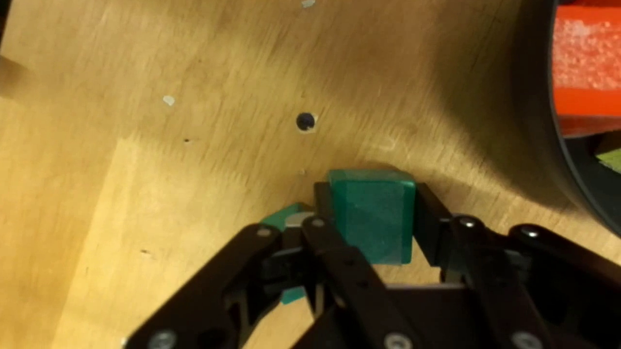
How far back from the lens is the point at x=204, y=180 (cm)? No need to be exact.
19 centimeters
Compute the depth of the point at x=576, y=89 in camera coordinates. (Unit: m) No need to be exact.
0.12 meters
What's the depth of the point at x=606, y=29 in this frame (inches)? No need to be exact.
5 inches
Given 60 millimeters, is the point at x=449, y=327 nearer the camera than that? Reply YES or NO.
NO
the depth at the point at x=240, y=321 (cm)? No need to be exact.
10 centimeters
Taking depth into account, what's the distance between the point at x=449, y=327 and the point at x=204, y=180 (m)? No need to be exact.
0.14 meters
